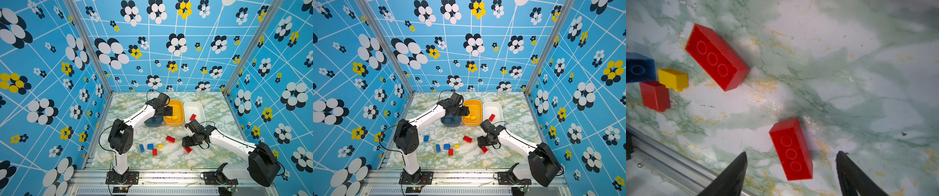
end effector to the long red lego near 788,141 axial (mm): 27
